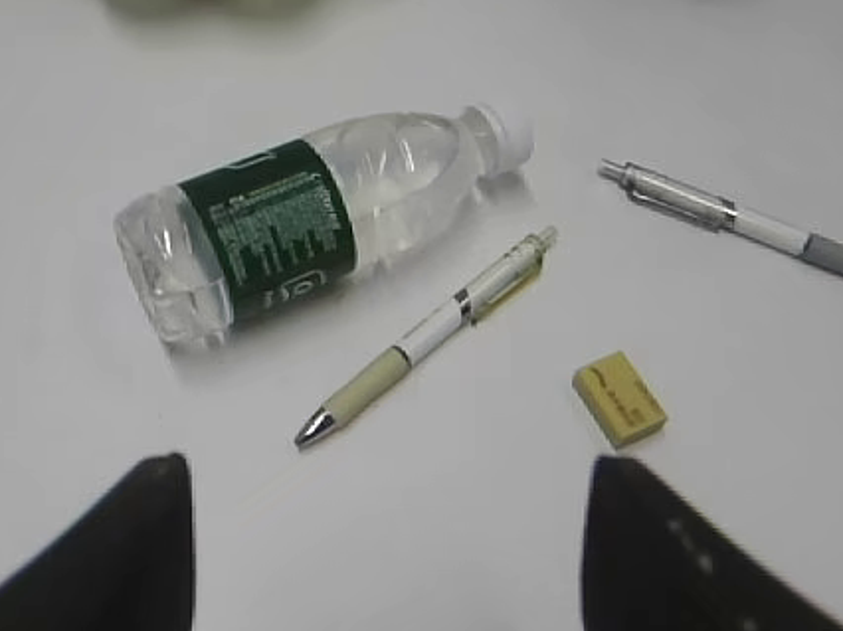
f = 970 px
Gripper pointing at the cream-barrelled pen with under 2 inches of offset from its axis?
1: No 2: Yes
1
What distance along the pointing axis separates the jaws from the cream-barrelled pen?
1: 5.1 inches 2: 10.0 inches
2
